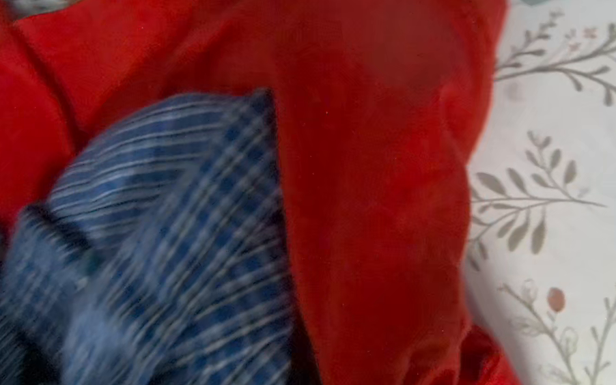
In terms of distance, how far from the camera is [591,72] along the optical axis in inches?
5.35

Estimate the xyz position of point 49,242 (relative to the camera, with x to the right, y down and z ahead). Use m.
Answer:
(-0.104, 0.017, 0.207)

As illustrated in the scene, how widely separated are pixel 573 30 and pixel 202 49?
128 millimetres

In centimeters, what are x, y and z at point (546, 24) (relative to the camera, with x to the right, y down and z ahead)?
(7.9, -5.3, 14.0)

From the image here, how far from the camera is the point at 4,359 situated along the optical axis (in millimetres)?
224

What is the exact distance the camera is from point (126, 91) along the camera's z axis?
0.711ft

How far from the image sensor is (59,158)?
0.238 m

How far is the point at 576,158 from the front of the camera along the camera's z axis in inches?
5.66

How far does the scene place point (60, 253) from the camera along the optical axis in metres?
0.203

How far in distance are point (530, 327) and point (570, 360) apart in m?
0.016

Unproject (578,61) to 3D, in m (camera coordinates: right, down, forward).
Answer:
(0.089, -0.040, 0.137)

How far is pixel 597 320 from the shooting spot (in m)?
0.151

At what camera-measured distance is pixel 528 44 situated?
143 mm

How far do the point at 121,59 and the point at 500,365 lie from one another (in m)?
0.195

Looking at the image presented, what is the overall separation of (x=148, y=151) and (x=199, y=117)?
1.07 inches

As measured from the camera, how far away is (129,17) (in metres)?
0.205

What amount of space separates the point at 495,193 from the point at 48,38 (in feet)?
0.735
